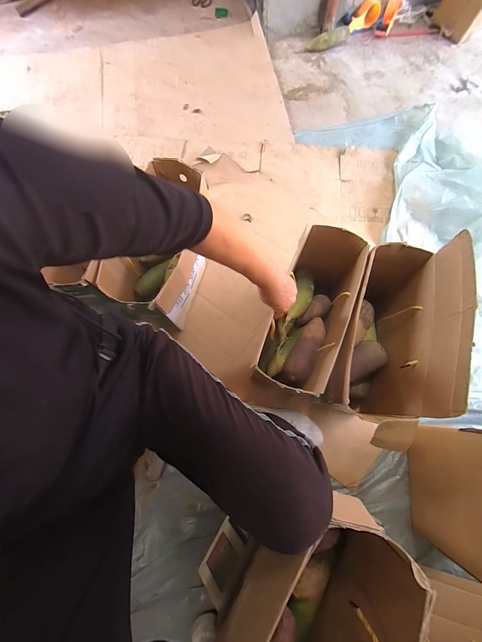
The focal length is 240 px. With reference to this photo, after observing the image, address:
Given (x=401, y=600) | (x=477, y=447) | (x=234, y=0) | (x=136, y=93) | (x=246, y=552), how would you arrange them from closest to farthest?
(x=401, y=600) < (x=477, y=447) < (x=246, y=552) < (x=136, y=93) < (x=234, y=0)

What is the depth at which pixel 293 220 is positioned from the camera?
0.915m

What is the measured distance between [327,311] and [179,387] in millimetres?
483

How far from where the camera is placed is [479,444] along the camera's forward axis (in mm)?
448

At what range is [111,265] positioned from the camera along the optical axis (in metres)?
0.591

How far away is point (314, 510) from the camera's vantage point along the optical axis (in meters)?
0.253

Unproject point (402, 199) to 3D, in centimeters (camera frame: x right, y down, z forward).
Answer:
(57.8, -42.7, 89.8)

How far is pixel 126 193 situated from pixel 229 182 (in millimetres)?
865

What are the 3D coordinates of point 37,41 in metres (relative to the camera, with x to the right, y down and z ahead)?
(-1.145, -1.558, 1.445)

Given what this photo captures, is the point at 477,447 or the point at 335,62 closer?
the point at 477,447

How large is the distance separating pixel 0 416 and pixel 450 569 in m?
0.958

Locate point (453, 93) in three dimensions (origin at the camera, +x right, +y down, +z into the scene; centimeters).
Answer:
(94.3, -100.3, 114.7)

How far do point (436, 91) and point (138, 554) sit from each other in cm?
207.8

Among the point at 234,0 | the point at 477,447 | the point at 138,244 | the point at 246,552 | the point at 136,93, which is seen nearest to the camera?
the point at 138,244

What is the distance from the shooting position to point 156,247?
0.271 meters

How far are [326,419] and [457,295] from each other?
44.5cm

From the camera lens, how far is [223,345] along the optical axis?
2.491ft

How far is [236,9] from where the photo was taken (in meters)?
1.475

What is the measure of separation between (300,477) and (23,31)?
2.559 meters

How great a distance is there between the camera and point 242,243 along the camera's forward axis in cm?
35.0

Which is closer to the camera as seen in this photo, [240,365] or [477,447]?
[477,447]

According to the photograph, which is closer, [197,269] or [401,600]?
[401,600]

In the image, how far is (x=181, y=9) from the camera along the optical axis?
1.455 m
